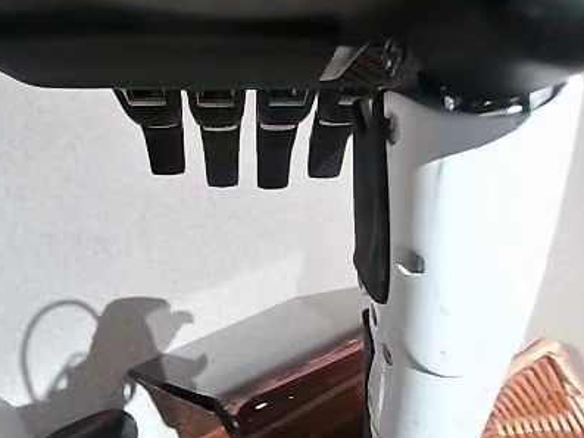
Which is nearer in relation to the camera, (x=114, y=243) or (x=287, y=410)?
(x=287, y=410)

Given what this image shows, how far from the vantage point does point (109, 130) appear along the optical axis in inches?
26.04

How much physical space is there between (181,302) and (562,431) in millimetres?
421

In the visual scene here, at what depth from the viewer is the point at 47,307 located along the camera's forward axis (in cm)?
54.6

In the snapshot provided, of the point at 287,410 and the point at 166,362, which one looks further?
the point at 166,362

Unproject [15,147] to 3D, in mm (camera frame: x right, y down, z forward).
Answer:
(-369, -95, 603)

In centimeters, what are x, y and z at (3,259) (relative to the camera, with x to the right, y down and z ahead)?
(-35.0, 4.9, 54.8)

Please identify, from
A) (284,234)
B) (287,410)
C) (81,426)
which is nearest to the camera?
(287,410)

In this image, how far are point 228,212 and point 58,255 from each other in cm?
23.4

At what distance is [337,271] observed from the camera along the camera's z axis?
70.7 cm

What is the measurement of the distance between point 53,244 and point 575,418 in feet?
1.823

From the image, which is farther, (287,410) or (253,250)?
(253,250)

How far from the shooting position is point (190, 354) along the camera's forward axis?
1.920 ft

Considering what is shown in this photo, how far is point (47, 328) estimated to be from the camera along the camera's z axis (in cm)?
53.7

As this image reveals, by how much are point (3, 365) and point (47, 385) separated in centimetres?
5.4

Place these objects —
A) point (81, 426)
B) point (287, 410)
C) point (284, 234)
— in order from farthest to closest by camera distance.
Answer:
point (284, 234)
point (81, 426)
point (287, 410)

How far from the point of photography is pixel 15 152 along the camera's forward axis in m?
0.601

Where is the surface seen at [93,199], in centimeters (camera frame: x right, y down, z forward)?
(-26.7, -2.6, 61.5)

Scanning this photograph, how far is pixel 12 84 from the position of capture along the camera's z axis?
2.084 ft

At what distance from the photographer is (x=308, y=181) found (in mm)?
748

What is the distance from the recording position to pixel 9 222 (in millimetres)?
566

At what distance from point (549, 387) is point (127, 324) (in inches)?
17.41

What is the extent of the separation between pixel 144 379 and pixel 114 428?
5.9 centimetres
